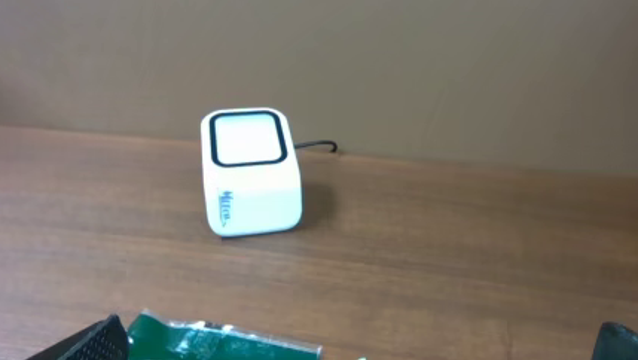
Relative to the camera, the spot at pixel column 234, row 88 sits at a depth of 0.629m.
Measured in 3D, the distance from the spot at pixel column 286, row 183 to the spot at pixel column 281, row 119 is 0.084m.
The spot at pixel column 286, row 183 is farther from the camera than the spot at pixel column 64, row 299 by 0.062m.
The spot at pixel column 310, row 356 lies at roughly 0.332m from the camera.
From the viewpoint of this photo, the spot at pixel column 281, row 119 is 0.505m away.
The photo places the spot at pixel column 156, row 316 at a depth of 0.370m.
The camera sees the spot at pixel column 121, row 329 at a depth of 0.098m.
